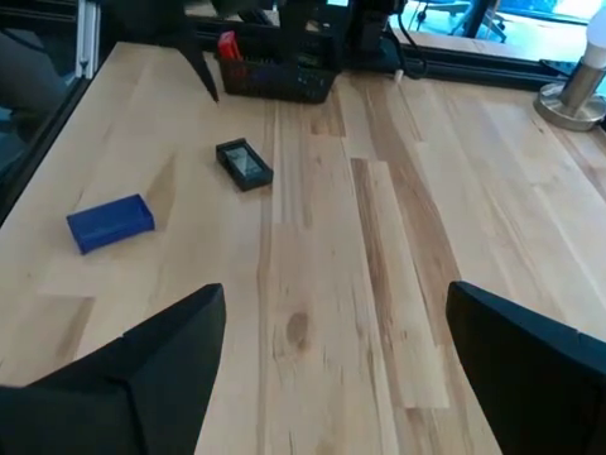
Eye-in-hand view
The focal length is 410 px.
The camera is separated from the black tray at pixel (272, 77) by 505 mm.
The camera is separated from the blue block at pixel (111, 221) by 343 mm.
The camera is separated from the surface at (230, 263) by 351 mm.
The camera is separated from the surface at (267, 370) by 292 mm.
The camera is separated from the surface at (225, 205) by 396 mm.
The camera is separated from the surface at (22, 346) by 279 mm.
